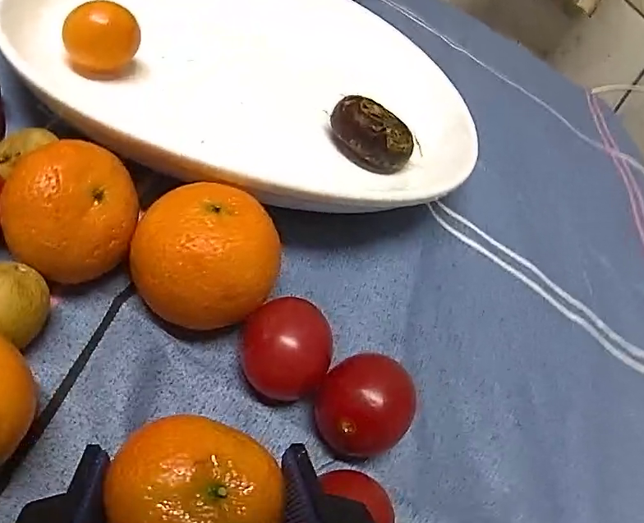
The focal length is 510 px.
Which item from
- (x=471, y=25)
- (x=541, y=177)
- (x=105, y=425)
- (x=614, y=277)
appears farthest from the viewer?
(x=471, y=25)

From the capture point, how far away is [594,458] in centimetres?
20.0

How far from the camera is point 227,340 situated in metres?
0.157

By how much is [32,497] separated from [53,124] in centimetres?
15.2

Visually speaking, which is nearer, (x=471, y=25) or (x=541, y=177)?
(x=541, y=177)

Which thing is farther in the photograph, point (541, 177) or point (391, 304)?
point (541, 177)

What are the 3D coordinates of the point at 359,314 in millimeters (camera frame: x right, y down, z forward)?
(14, 19, 188)

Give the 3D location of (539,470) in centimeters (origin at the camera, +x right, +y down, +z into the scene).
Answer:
(9.3, 7.9, 18.1)

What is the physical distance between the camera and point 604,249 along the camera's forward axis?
0.331 m

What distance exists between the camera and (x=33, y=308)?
0.119 m

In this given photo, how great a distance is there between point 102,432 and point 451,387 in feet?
0.418

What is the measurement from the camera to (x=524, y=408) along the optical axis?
0.198m

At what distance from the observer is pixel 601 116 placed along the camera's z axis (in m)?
0.570

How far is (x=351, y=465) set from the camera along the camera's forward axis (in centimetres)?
14.7

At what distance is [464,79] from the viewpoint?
0.419 meters

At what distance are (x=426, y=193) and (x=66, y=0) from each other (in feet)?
0.723

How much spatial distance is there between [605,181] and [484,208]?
23.0 cm

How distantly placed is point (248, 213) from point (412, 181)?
0.361 feet

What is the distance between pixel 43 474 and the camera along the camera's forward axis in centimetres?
10.6

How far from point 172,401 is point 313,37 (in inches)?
10.42

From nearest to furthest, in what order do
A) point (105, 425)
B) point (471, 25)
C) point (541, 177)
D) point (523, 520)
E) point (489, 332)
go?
point (105, 425)
point (523, 520)
point (489, 332)
point (541, 177)
point (471, 25)

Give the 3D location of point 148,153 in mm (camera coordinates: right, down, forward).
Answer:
(-54, -36, 154)

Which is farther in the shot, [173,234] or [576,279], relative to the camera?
[576,279]
